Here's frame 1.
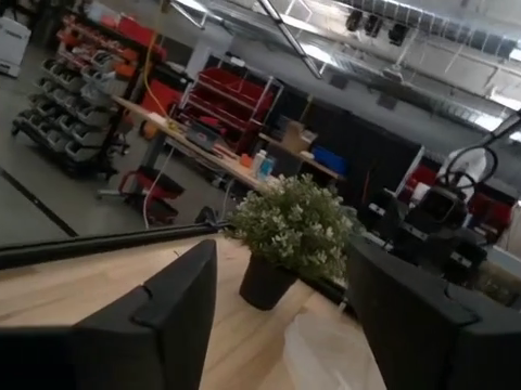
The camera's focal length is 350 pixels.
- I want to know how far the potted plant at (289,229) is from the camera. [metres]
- Somewhere near 0.51 metres.
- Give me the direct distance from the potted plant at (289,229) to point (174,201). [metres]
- It's about 2.75 metres.
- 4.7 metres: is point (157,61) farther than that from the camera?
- no
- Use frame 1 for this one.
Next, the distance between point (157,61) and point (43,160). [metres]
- They're about 1.30 metres apart.
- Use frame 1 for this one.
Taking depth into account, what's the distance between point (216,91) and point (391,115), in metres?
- I'd say 2.46 metres.
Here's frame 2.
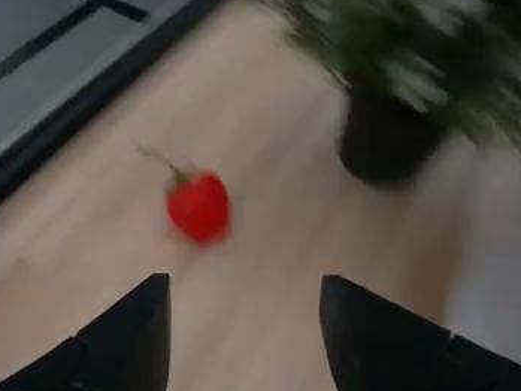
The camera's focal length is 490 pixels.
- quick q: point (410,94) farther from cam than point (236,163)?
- no
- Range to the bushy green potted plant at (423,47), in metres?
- About 0.23 metres.
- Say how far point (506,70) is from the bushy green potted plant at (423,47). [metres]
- ~0.04 metres
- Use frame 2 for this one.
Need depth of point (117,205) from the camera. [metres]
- 0.31 metres.
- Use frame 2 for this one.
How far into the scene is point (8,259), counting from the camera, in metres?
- 0.28 metres from the camera.
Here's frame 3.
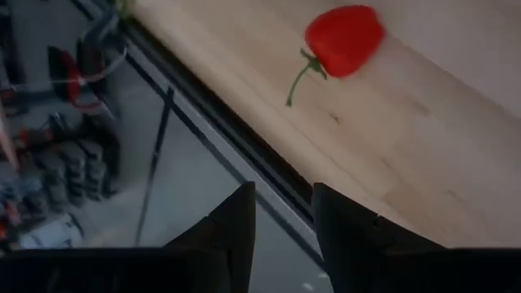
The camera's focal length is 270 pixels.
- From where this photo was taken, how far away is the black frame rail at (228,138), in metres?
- About 0.26 metres.
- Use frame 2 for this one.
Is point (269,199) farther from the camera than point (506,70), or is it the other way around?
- It would be point (269,199).
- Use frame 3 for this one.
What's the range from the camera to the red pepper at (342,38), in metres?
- Looks like 0.15 metres.
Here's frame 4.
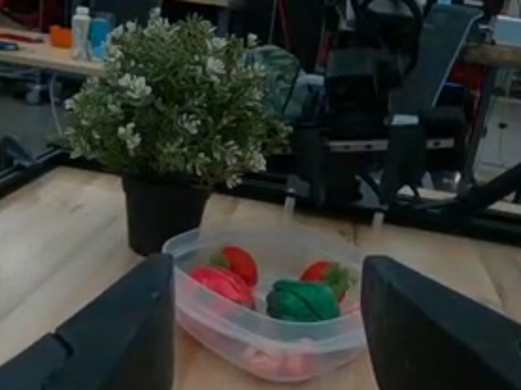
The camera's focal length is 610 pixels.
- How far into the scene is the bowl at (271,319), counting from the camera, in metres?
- That's 0.41 metres.
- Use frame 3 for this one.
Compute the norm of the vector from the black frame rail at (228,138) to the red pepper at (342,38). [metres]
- Approximately 0.14 metres.
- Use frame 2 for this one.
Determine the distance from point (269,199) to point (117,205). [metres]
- roughly 0.10 metres
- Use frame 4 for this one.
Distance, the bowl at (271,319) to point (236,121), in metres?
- The distance is about 0.19 metres.
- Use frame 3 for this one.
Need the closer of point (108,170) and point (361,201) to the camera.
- Closer: point (361,201)
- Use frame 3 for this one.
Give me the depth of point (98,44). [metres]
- It's 0.34 metres away.
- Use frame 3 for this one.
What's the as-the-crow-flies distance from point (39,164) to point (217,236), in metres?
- Best guess: 2.87 metres.
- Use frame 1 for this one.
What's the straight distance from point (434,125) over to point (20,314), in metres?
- Roughly 5.08 metres in a straight line.
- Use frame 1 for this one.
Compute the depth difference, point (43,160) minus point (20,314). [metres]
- 2.65 metres behind.
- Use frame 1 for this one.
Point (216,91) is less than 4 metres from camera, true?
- no
